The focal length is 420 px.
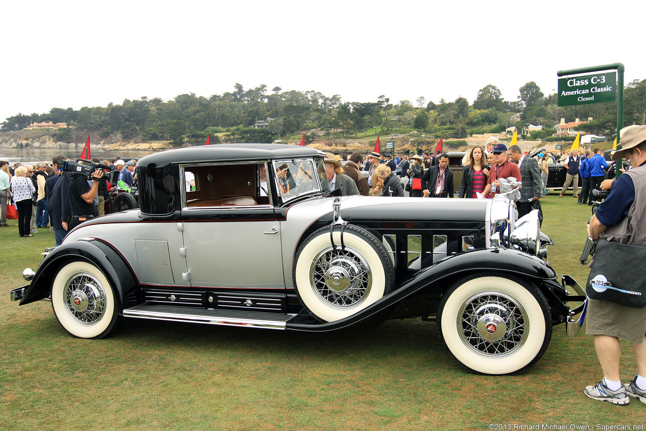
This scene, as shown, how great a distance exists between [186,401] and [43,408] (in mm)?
1004

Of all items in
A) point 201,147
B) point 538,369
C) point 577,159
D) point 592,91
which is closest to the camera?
point 538,369

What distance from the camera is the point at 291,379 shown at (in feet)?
11.1

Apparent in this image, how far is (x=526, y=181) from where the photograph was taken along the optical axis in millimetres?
6340

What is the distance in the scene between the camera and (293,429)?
271 centimetres

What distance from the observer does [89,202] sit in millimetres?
6406

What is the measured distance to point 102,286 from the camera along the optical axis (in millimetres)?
4344

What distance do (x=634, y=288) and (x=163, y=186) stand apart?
3.95 m

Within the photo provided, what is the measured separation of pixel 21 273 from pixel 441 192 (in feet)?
24.9

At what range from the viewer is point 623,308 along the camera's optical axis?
280 centimetres

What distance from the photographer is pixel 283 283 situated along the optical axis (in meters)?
4.09

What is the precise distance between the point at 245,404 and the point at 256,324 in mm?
812

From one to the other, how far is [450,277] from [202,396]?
2.12 m

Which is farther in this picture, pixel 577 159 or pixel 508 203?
pixel 577 159

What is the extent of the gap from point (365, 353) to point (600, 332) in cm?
187

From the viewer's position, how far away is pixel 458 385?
10.5 feet

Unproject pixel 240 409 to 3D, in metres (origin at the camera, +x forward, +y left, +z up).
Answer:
(2.96, 0.57, -1.35)

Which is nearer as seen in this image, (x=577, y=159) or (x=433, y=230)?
(x=433, y=230)

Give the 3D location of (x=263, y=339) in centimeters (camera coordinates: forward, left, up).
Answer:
(432, 61, -126)

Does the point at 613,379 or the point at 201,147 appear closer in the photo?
the point at 613,379

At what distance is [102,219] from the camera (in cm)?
464

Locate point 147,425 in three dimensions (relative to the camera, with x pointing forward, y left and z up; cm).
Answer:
(279, 115, -138)

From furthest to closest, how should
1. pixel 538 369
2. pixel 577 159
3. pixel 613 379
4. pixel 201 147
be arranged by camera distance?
pixel 577 159, pixel 201 147, pixel 538 369, pixel 613 379
